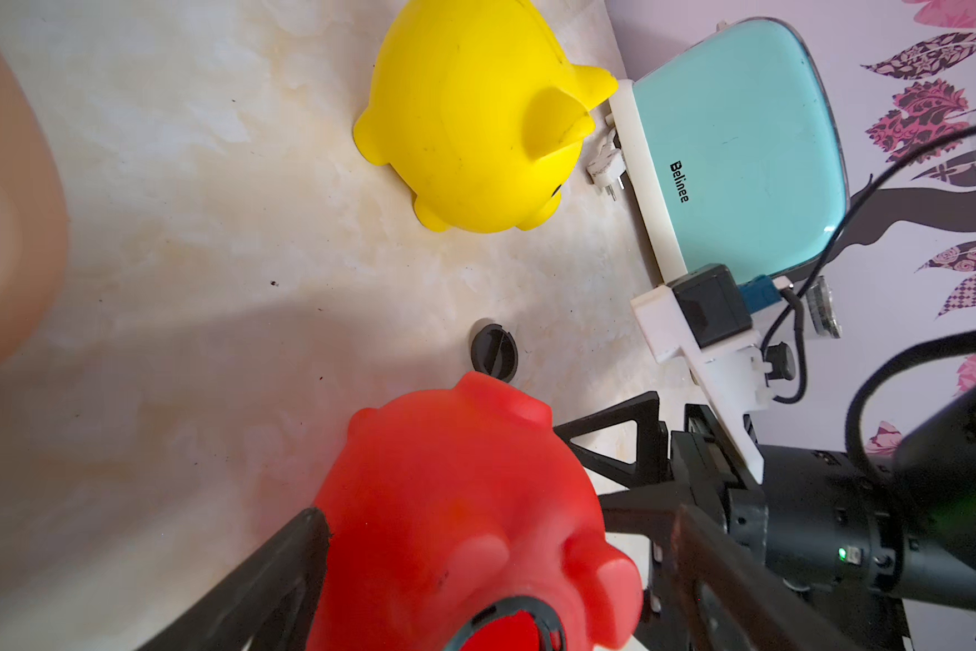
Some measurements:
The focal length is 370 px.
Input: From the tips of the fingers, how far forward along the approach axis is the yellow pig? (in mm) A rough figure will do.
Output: 124 millimetres
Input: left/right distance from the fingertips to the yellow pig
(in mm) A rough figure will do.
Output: left 9 millimetres
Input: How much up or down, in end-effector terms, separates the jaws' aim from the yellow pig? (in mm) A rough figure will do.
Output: up 87 millimetres
